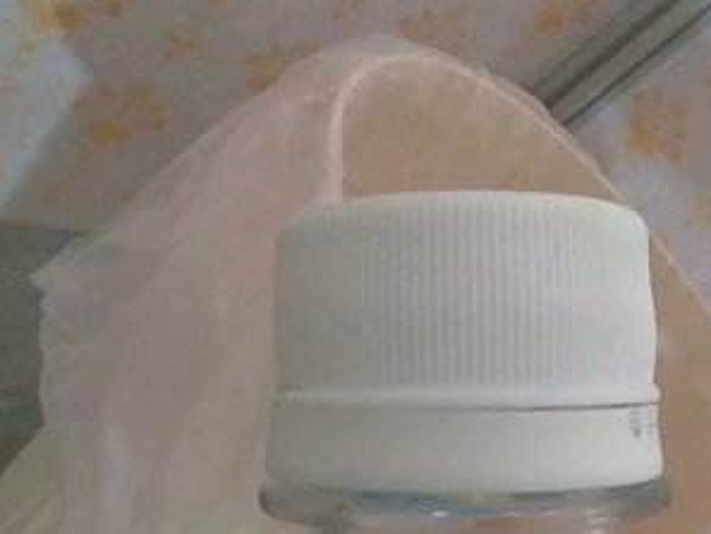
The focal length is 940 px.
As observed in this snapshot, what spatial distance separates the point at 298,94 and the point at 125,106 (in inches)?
12.13

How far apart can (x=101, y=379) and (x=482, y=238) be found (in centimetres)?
17.8

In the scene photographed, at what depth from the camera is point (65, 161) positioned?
558 mm

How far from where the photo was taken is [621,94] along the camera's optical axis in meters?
0.67

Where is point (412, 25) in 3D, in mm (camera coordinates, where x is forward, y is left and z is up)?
(580, -35, 142)

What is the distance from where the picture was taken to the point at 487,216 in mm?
72

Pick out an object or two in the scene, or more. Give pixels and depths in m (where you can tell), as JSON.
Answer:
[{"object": "clear bottle", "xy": [470, 530]}, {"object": "bin", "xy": [410, 120], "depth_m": 0.347}]

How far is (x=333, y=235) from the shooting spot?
0.08 meters

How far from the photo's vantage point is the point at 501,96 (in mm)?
364

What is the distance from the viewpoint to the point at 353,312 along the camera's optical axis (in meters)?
0.07

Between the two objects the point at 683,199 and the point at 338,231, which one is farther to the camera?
the point at 683,199

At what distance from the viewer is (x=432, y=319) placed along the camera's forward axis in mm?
71

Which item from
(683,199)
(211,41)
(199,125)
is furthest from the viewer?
(683,199)

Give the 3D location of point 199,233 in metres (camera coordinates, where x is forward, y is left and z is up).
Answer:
(0.228, 0.036, 0.007)

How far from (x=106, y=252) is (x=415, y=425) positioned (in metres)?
0.22

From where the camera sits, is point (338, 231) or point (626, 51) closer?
point (338, 231)

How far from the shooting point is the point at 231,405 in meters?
0.20

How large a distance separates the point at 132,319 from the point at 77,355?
0.03 meters
